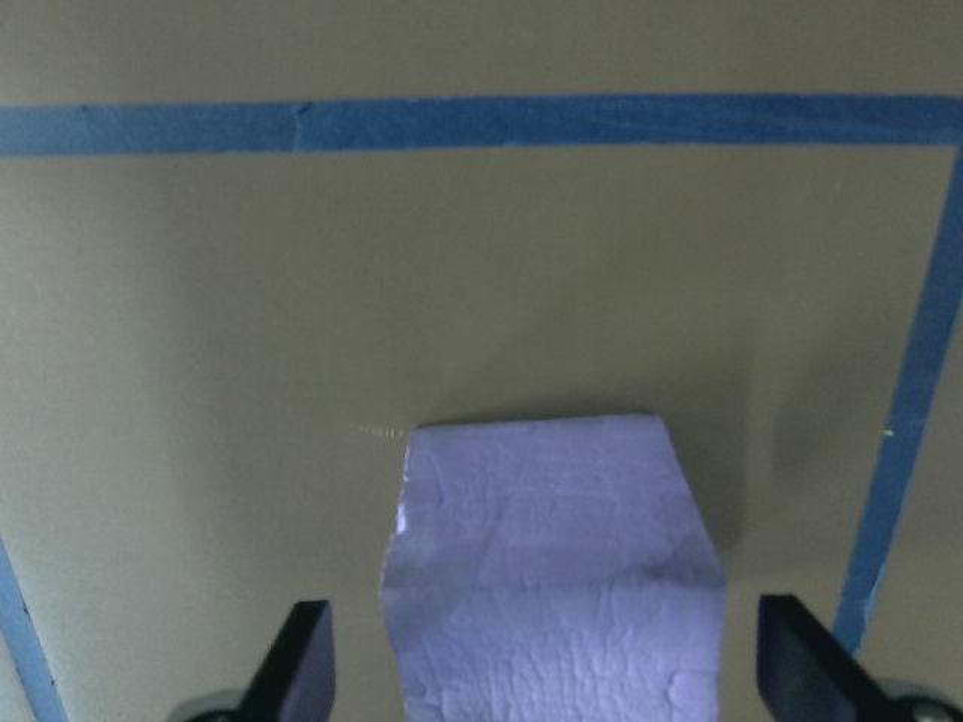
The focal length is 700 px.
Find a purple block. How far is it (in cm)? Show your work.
Pixel: (552, 590)
Opposite edges: (385, 568), (721, 568)
Span in pixels = 721 - 385 = 336 px
Physical span: about 5.9 cm
Distance = focal length * physical span / span in pixels = 700 * 5.9 / 336 = 12.3 cm
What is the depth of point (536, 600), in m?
0.12
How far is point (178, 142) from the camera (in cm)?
14.5
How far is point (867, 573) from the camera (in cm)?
19.1
